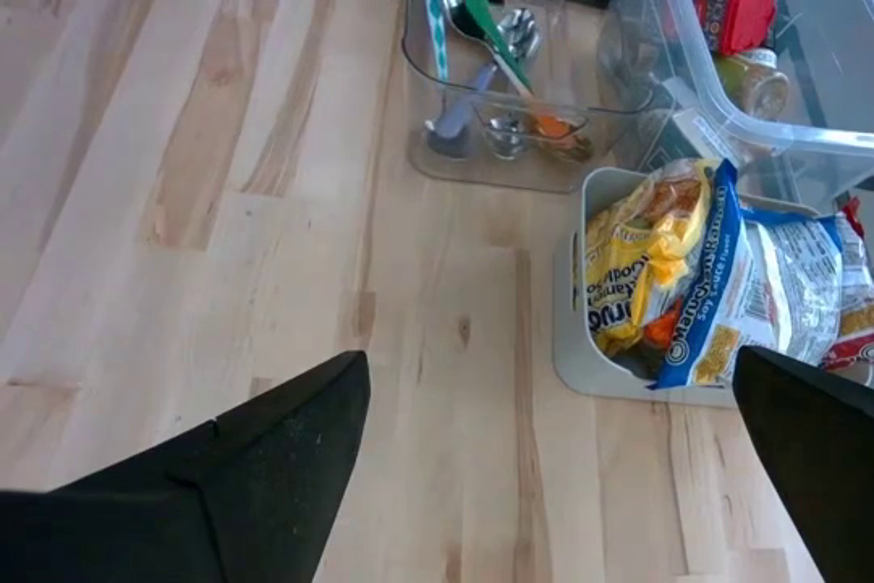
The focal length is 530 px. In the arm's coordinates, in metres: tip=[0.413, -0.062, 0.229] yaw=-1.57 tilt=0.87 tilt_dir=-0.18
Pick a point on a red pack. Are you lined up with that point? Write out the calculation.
Red pack: pixel (748, 25)
Spot straight below the gripper: (449, 502)
Offset right in the image ≈ 0.203 m
Offset up in the image ≈ 0.339 m
Image right, in the arm's axes = (cos(yaw), sin(yaw)) = (cos(-1.57), sin(-1.57)) = (0.001, -1.000)
Image up, in the arm's axes = (-sin(yaw), cos(yaw)) = (1.000, 0.001)
Move = offset right × image right + offset up × image up = 0.203 × (0.001, -1.000) + 0.339 × (1.000, 0.001) = (0.339, -0.203) m
Goal = tip + move = (0.413, -0.062) + (0.339, -0.203) = (0.752, -0.265) m
Length of the move = √(0.339² + (-0.203)²) = 0.395 m
Lined up (within 0.02 m)? 0.395 ≥ 0.02, so no
